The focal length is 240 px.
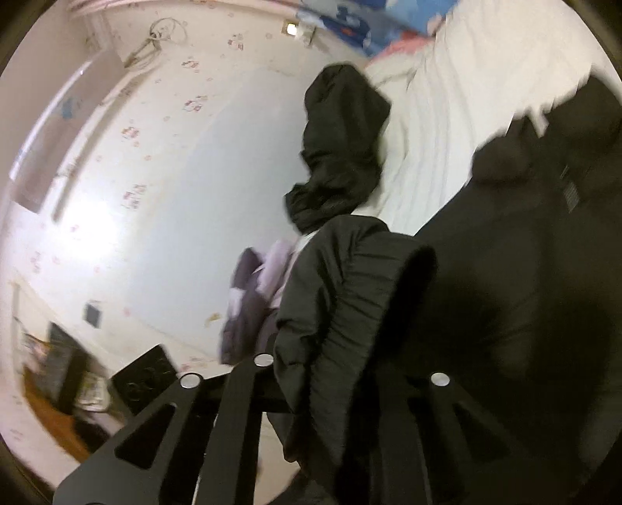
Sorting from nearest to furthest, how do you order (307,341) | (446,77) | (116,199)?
(307,341)
(446,77)
(116,199)

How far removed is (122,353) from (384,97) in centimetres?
139.3

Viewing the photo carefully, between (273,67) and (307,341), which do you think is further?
(273,67)

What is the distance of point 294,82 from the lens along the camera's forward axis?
37.69 inches

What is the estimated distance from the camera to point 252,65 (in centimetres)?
90.0

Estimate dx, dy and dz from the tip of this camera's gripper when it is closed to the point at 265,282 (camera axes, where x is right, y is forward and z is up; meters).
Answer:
(-0.114, 0.451, -0.037)

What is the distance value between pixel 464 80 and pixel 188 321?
1.155 metres

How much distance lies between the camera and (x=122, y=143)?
785 mm

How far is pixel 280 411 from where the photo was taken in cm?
7.3

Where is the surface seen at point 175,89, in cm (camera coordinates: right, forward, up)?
(-66.9, 83.6, 80.6)

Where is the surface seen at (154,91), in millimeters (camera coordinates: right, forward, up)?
(-797, 810, 825)

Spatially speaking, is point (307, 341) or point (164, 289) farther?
point (164, 289)

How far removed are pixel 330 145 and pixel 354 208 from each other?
169mm

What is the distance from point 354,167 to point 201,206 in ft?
2.111

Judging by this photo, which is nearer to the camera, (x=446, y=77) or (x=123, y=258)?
(x=446, y=77)

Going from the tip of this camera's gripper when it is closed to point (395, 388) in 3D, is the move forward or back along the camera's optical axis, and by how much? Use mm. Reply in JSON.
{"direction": "back", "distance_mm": 64}

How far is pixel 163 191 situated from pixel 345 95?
79.0 cm

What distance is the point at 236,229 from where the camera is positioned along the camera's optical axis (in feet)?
3.011

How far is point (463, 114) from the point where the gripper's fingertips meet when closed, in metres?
0.429

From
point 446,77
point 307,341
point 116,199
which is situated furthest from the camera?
point 116,199

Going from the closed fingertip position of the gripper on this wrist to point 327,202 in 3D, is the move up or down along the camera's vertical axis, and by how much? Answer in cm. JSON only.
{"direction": "up", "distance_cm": 15.8}

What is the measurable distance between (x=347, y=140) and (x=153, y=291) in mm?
902

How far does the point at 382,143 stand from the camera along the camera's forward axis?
0.541 m

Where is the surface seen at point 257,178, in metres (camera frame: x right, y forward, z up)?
(-0.221, 0.938, 0.306)

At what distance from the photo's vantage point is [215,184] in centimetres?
89.8

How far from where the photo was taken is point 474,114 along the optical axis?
279 mm

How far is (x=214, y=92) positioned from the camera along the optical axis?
878 millimetres
